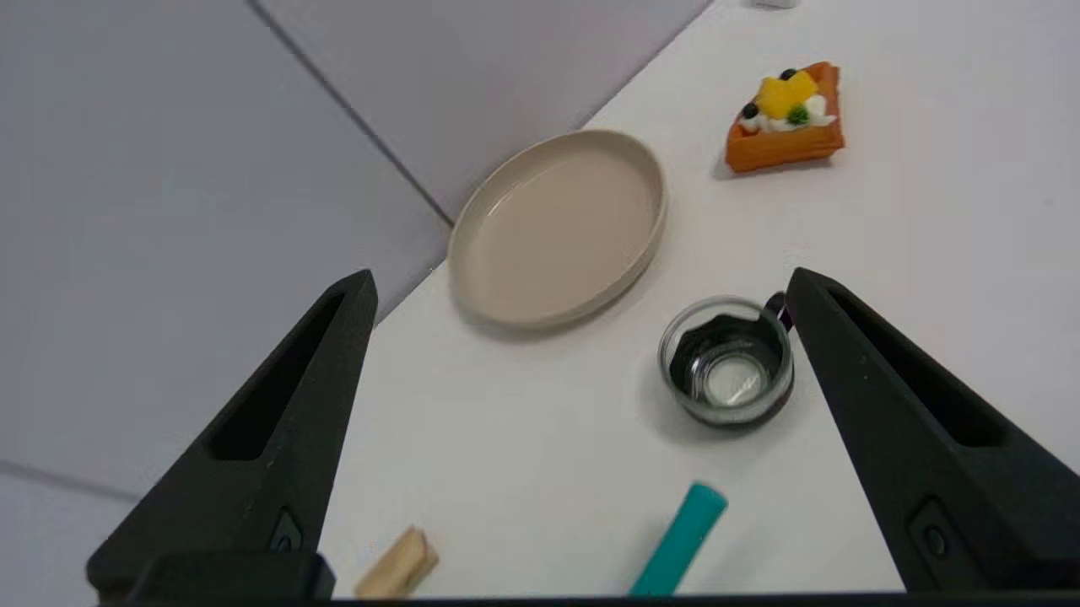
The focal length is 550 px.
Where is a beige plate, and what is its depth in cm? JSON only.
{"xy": [560, 222], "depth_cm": 51.0}
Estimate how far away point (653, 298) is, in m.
0.43
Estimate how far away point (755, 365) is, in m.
0.34
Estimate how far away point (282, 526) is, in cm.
7.2
